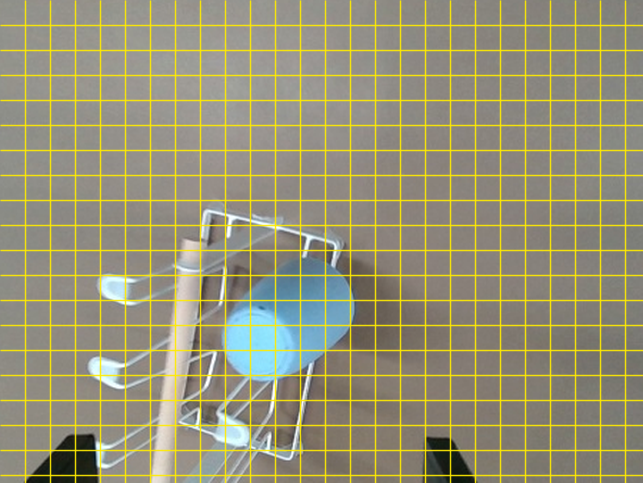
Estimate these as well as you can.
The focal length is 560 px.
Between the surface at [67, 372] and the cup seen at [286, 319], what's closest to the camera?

The cup seen at [286, 319].

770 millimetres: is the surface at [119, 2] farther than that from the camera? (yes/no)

No.

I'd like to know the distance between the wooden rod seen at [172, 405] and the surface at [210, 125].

Approx. 266 millimetres.

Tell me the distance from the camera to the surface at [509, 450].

Approx. 502 millimetres.

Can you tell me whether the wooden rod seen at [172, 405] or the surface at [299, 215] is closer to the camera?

The wooden rod seen at [172, 405].

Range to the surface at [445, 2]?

Approx. 455 millimetres.

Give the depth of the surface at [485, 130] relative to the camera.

Approx. 463 millimetres.

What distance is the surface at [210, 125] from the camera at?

Approx. 519 millimetres.

